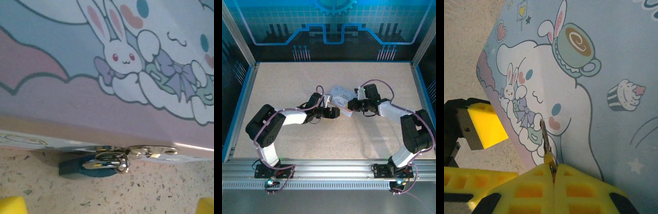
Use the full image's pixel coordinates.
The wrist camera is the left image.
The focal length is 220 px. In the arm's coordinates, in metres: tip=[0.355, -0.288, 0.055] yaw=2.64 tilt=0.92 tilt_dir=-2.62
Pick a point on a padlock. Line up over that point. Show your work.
Padlock: at (87, 166)
Going straight down, the gripper lands at: (69, 203)
Error right in the picture ≈ -0.007 m (measured parallel to the ground, though from here the point appears right of the landing spot)
Error up in the picture ≈ 0.018 m
Picture right, in the arm's axes = (cos(yaw), sin(yaw)) = (cos(2.64), sin(2.64)) = (-0.877, 0.481)
Picture up, in the arm's axes = (-sin(yaw), cos(yaw)) = (-0.481, -0.877)
Move = error right × picture right + error up × picture up = -0.007 × (-0.877, 0.481) + 0.018 × (-0.481, -0.877) = (-0.003, -0.019) m
Target = tip + move = (0.355, -0.288) + (-0.003, -0.019) = (0.352, -0.307) m
Distance to move = √((-0.003)² + (-0.019)²) = 0.019 m
Lined up before the move (within 0.02 m)? 0.019 < 0.02, so yes
